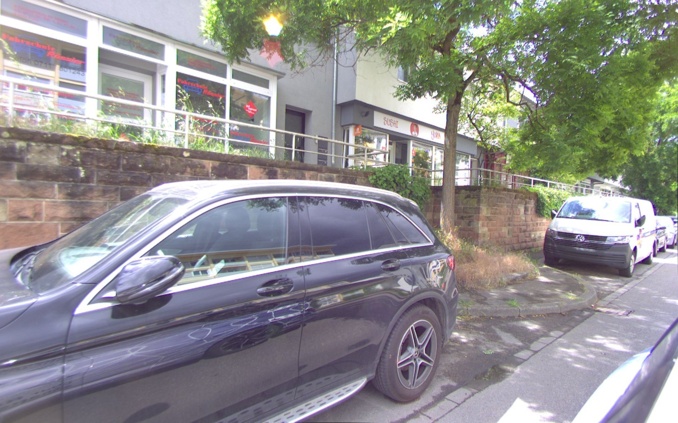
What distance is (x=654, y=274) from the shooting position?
8628mm

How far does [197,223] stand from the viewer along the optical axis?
1797 millimetres

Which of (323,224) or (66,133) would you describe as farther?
(66,133)

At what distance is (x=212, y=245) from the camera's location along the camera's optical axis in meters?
3.24

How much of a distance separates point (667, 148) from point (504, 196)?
25.1 m

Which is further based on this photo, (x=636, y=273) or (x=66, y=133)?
(x=636, y=273)

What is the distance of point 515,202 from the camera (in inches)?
405

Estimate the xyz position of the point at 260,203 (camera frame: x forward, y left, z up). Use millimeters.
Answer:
(2165, 456, 25)

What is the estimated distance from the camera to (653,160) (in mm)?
26712

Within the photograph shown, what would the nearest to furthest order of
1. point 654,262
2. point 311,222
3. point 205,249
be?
1. point 311,222
2. point 205,249
3. point 654,262

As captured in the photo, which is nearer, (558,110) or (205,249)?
(205,249)

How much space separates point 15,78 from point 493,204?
950cm

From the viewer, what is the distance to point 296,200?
7.20 ft

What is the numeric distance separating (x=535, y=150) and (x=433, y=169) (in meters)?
4.90

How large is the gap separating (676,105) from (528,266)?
2444 centimetres

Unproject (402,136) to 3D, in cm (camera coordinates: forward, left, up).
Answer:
(1346, -261, 261)

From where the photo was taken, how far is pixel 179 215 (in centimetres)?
174

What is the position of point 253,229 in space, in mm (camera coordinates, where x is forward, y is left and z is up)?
(2037, 469, -122)

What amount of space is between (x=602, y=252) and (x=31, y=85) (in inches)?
422

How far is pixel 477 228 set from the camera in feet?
29.7

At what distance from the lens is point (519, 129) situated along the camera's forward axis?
385 inches

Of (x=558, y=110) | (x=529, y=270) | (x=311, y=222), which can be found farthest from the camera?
(x=529, y=270)

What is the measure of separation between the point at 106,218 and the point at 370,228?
204cm
